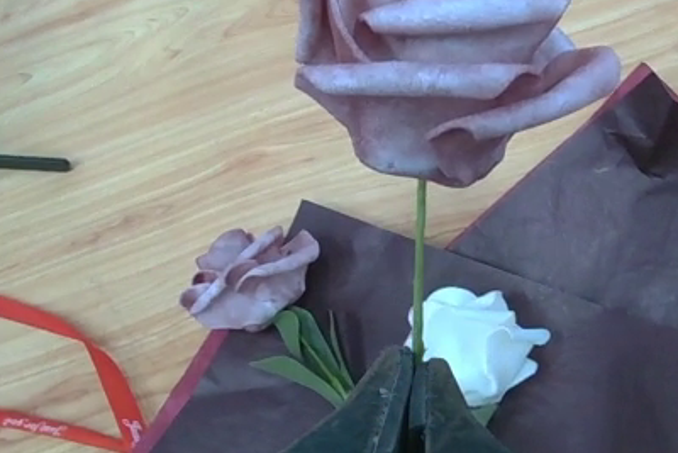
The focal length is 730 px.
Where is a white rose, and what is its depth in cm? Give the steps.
Location: (473, 335)
Opposite edges: (436, 290), (521, 382)
Size in pixels = √((521 − 436)² + (382 − 290)²) = 125 px
True size ≈ 4.6 cm
Distance = focal length × true size ÷ size in pixels = 730 × 4.6 ÷ 125 = 26.9 cm
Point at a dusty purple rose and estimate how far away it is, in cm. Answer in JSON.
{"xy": [443, 67], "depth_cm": 10.5}
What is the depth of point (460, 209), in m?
0.308
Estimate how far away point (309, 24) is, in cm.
10.7
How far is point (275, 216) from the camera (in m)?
0.326
